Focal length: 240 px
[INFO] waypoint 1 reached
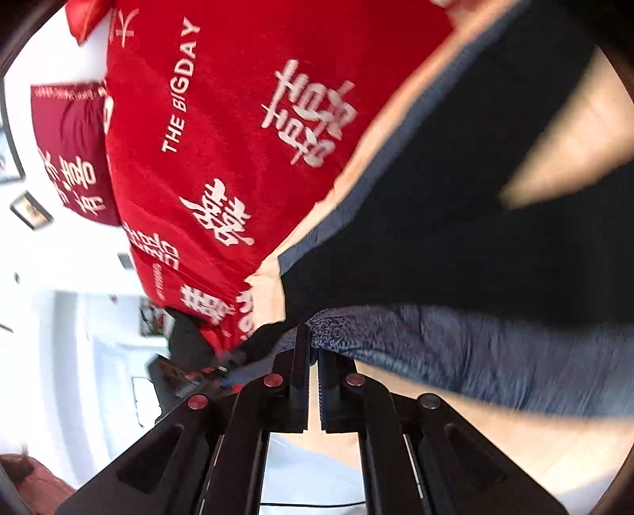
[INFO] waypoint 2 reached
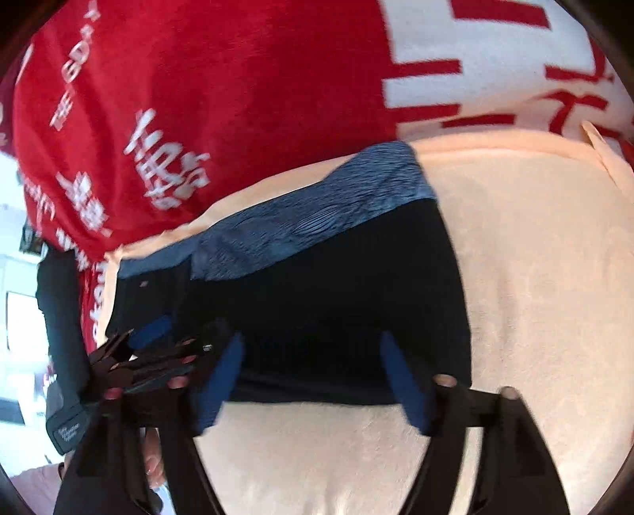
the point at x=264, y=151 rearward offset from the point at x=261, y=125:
1.3 inches
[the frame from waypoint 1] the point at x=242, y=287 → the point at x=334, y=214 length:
20.5 inches
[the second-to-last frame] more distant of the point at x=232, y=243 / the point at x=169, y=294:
the point at x=169, y=294
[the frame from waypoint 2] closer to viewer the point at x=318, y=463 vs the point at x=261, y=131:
the point at x=318, y=463
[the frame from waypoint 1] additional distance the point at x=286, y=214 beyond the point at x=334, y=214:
3.7 inches
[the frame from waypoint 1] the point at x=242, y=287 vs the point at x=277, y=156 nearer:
the point at x=277, y=156
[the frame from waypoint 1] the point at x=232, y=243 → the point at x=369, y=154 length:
16.9 inches
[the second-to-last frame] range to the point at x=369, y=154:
12.9 inches
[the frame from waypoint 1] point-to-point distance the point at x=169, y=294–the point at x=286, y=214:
40.7 inches
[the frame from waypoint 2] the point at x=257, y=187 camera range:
10.2 inches
